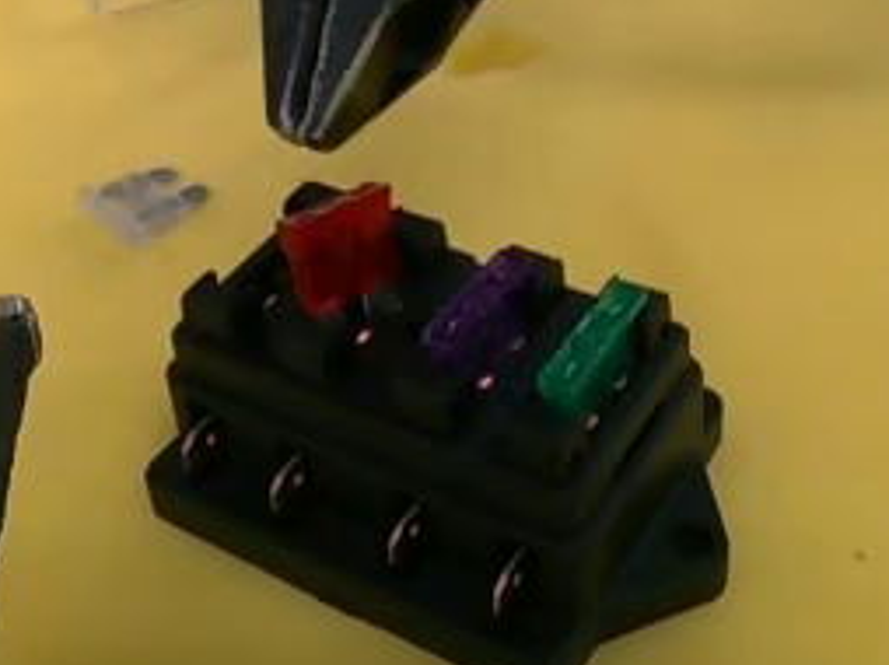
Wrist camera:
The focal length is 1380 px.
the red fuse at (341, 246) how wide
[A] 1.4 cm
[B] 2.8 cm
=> [A]
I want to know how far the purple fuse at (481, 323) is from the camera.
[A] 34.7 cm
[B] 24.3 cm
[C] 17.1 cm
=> [C]
